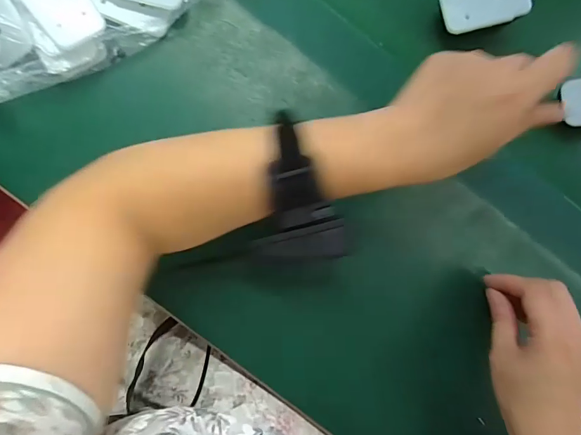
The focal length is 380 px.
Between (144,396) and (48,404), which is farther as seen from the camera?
(144,396)

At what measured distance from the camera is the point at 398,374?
1.179 feet

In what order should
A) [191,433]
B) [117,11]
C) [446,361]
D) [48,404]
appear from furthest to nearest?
[446,361] > [117,11] > [191,433] > [48,404]

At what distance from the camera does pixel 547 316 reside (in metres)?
0.26

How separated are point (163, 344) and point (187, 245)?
20.3 centimetres

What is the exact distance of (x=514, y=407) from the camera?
0.26 metres

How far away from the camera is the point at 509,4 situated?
319mm

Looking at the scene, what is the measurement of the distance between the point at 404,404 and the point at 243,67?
1.112ft

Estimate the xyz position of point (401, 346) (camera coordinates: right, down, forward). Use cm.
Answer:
(10.6, 12.3, 36.1)

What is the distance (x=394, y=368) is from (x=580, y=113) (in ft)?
0.94

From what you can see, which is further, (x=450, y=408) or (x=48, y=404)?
(x=450, y=408)

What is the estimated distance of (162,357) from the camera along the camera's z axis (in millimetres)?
381

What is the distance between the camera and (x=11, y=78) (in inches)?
11.81

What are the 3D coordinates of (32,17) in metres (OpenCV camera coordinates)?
(-0.197, -0.153, 0.293)

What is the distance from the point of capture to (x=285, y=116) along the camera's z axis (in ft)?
0.81

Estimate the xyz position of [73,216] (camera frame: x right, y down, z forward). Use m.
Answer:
(-0.119, 0.000, 0.209)

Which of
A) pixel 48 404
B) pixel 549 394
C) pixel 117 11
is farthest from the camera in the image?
pixel 117 11

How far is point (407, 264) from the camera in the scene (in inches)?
14.40

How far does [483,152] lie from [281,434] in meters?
0.27

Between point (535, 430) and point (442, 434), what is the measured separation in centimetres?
10.2

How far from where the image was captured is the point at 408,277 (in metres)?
0.36

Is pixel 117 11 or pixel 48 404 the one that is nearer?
pixel 48 404

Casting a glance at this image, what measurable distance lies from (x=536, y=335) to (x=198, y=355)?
287mm
